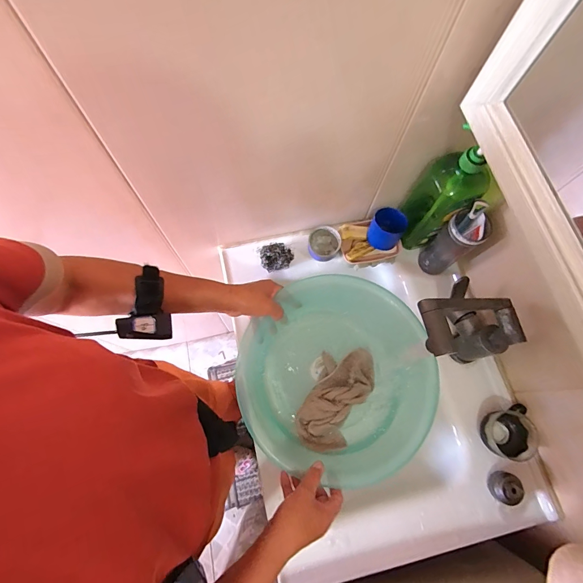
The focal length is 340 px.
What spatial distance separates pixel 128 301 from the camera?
44.9 centimetres

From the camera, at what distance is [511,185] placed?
1.291ft

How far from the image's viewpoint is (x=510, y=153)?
1.263 feet

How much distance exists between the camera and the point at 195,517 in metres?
0.353

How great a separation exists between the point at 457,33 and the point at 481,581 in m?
0.742

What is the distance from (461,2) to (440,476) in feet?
2.217

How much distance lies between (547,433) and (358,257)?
43.8 centimetres

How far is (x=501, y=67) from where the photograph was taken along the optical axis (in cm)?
36.2

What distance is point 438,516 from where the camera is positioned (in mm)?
564

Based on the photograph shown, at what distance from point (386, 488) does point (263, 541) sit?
11.77 inches

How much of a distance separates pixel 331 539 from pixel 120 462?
449 mm

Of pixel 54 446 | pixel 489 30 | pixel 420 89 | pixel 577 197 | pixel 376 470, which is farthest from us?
pixel 577 197

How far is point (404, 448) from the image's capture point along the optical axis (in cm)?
51.5

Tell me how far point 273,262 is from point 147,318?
0.908 ft

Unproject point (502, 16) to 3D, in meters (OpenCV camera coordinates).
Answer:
(0.224, -0.293, 0.360)

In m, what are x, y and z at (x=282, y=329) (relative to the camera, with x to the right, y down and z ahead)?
(-0.017, 0.071, 0.630)

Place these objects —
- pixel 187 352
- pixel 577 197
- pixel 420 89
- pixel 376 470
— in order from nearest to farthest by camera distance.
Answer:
pixel 420 89 → pixel 376 470 → pixel 577 197 → pixel 187 352

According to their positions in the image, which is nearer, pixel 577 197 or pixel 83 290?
pixel 83 290

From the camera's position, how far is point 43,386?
0.218 meters

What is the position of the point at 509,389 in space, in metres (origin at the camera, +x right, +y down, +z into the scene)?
(0.401, 0.179, 0.621)

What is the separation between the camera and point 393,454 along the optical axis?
1.692 ft

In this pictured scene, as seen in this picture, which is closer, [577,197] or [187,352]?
[577,197]

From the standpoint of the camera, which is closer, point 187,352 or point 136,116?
point 136,116
